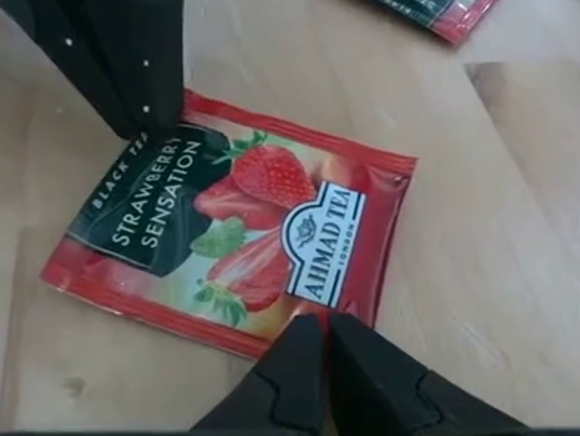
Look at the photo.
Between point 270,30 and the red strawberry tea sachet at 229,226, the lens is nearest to the red strawberry tea sachet at 229,226.
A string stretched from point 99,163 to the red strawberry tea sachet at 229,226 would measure 4.9 cm.
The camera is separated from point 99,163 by 14.9 cm.
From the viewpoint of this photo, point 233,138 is 15.2 cm away.
